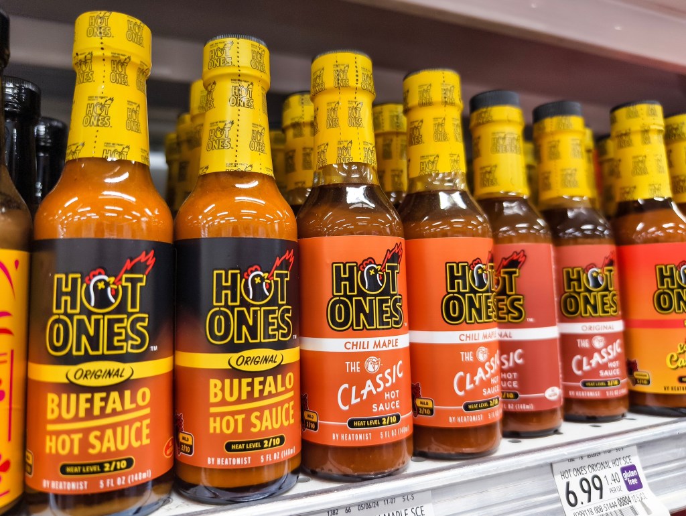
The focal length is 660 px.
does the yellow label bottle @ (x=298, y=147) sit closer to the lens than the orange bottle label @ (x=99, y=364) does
No
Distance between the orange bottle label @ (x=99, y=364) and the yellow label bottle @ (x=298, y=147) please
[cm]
15.3
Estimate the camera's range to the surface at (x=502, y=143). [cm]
33.1
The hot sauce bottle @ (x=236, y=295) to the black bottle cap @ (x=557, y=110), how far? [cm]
21.9
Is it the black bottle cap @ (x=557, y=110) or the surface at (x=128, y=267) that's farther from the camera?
black bottle cap @ (x=557, y=110)
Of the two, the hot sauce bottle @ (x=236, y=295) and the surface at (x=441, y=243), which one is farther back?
surface at (x=441, y=243)
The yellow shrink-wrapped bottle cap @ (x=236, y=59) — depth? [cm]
25.4
